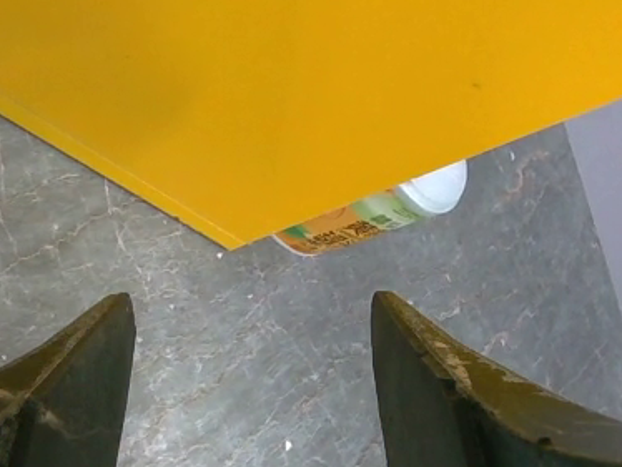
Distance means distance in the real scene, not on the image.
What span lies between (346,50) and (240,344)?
0.523 feet

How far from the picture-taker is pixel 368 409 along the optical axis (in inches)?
14.38

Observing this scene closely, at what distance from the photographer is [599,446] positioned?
0.224 ft

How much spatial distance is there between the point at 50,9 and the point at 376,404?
0.886 ft

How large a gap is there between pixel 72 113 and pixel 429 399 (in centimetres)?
19.0

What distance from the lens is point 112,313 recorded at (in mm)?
124

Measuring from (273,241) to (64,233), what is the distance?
121 mm

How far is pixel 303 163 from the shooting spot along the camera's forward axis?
24.9 cm

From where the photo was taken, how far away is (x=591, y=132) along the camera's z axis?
2.654 feet

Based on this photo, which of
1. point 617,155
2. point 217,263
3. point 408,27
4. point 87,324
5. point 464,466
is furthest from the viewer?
point 617,155

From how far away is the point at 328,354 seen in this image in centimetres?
35.3

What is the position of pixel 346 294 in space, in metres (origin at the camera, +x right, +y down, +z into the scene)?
(0.020, 0.036, 0.380)

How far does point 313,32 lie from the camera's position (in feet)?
0.64

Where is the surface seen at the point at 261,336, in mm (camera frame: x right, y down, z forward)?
(-25, 51, 320)

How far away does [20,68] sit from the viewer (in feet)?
0.72

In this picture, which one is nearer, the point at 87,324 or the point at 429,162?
the point at 87,324

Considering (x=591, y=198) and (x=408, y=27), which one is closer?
(x=408, y=27)

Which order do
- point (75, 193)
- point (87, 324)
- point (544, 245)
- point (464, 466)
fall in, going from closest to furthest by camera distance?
point (464, 466)
point (87, 324)
point (75, 193)
point (544, 245)

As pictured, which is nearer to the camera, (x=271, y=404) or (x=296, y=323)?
(x=271, y=404)

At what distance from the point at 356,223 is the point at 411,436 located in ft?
0.70

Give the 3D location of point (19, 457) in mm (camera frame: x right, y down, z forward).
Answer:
(-34, 26, 72)

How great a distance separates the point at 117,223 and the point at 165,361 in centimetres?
6.2

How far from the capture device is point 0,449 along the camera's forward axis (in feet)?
0.22
